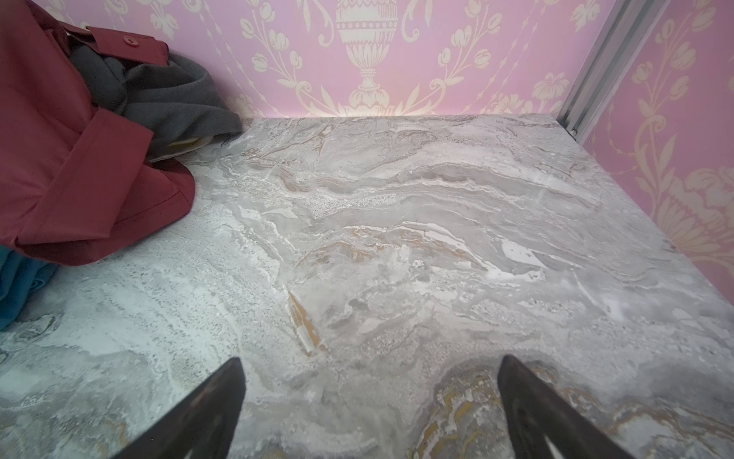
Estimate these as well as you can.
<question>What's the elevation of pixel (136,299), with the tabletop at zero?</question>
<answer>0.0 in</answer>
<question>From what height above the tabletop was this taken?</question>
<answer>7.2 in</answer>
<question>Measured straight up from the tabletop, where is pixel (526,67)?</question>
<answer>2.0 in</answer>
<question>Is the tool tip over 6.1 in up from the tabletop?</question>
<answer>no</answer>
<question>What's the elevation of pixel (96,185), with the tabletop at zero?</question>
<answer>2.7 in</answer>
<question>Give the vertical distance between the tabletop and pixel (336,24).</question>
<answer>4.1 in</answer>
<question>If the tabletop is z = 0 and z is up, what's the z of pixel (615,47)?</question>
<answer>3.1 in</answer>
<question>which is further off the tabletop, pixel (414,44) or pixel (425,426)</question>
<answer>pixel (414,44)</answer>
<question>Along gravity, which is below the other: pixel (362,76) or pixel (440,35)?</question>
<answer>pixel (362,76)</answer>
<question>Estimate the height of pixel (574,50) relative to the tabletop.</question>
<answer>2.8 in</answer>
